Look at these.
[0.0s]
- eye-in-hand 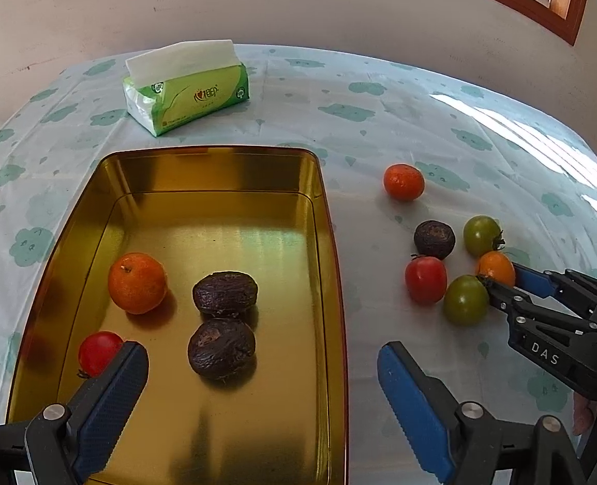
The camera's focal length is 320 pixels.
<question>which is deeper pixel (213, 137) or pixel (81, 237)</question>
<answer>pixel (213, 137)</answer>
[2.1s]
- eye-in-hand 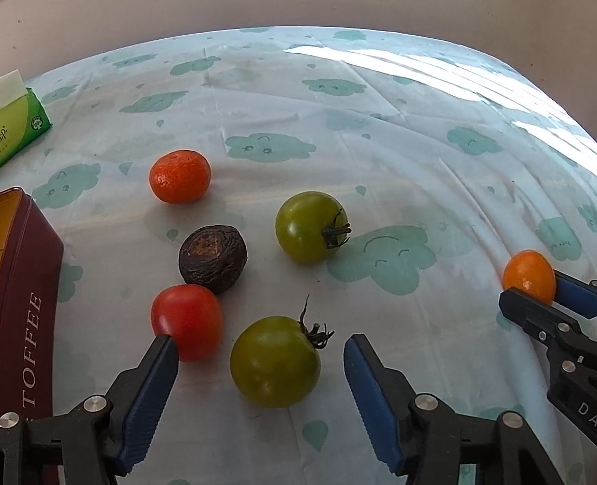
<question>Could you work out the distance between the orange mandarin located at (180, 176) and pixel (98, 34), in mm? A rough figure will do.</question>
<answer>685</answer>
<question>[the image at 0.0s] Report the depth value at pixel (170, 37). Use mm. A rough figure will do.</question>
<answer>686</answer>
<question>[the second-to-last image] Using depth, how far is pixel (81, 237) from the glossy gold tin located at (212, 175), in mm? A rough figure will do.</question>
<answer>117</answer>
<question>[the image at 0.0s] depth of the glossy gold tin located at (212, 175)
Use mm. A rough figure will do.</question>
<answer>253</answer>
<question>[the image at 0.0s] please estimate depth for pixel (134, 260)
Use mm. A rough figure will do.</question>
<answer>182</answer>
